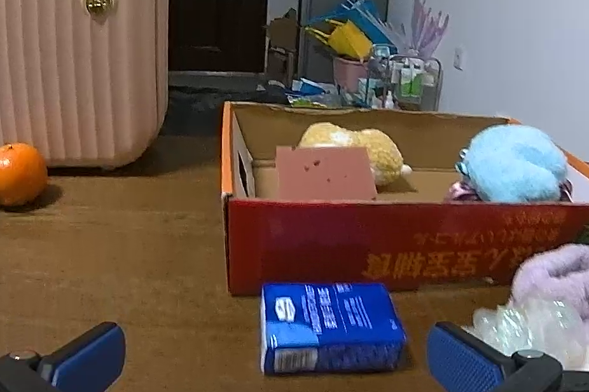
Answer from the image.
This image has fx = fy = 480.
Turn this picture upside down. Is the blue plush then on the left or right of the pink sponge block @ (324,173)?
Options: left | right
left

If the image is cropped to the columns between its left edge and the blue tissue pack's center, is the blue plush's center inside the crop?
Options: no | yes
no

Were the photo printed and hung upside down on a wall, which of the blue tissue pack or the blue plush would be seen nearer the ceiling?
Options: the blue tissue pack | the blue plush
the blue tissue pack

